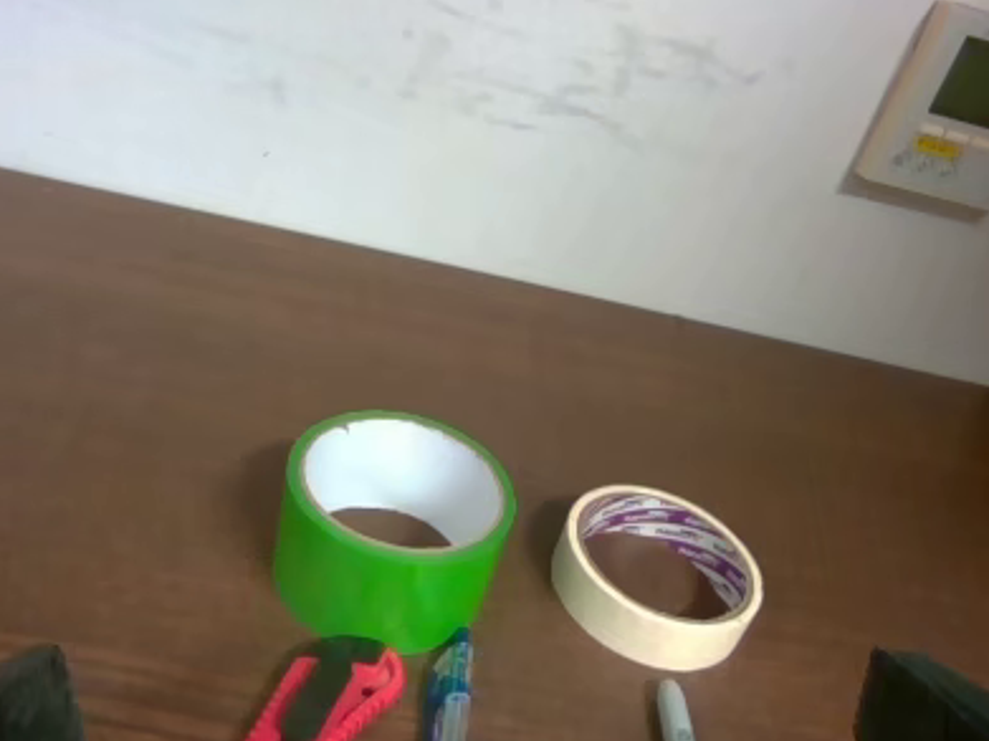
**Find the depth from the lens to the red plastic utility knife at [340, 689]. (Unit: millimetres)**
around 278 millimetres

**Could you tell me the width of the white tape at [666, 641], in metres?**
around 0.083 metres

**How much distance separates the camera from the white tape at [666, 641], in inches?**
around 13.0 inches

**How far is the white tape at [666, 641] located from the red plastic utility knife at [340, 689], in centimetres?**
around 13.3 centimetres

